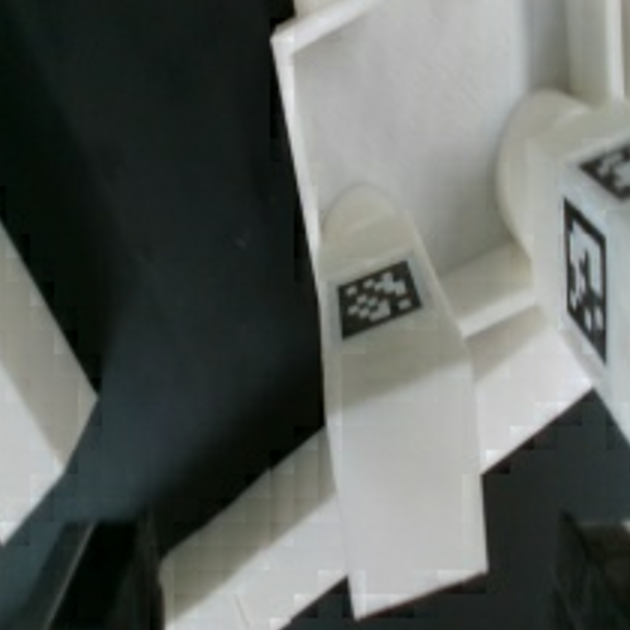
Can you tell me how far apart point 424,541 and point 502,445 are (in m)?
0.079

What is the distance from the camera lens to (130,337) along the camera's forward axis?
193mm

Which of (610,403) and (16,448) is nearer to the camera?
(610,403)

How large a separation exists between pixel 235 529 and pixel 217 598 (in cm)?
1.8

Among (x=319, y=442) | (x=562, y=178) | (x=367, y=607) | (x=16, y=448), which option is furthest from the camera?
(x=319, y=442)

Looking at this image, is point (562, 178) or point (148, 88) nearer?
point (562, 178)

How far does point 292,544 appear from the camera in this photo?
180mm

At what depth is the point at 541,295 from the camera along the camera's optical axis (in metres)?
0.155

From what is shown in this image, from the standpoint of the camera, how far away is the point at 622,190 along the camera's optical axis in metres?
0.115

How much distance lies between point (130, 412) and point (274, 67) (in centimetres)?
10.0

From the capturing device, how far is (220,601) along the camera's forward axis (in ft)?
0.606

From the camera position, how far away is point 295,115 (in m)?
0.147

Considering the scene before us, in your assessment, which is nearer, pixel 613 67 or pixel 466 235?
pixel 613 67

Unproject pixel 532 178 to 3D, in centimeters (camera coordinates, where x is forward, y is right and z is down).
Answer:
(15.0, 6.9, -2.4)

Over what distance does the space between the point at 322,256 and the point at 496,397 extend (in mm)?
70

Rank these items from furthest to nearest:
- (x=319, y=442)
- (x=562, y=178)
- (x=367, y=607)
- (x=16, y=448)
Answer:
1. (x=319, y=442)
2. (x=16, y=448)
3. (x=562, y=178)
4. (x=367, y=607)

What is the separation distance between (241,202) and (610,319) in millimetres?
124

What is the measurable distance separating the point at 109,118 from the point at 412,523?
5.35 inches

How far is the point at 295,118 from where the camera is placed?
0.148 m

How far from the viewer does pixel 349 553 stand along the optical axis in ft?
0.352

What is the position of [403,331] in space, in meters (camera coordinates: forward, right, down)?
(0.112, 0.021, 0.002)

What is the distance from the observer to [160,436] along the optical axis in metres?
0.203

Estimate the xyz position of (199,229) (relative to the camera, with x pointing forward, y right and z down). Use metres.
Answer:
(0.184, -0.045, -0.019)
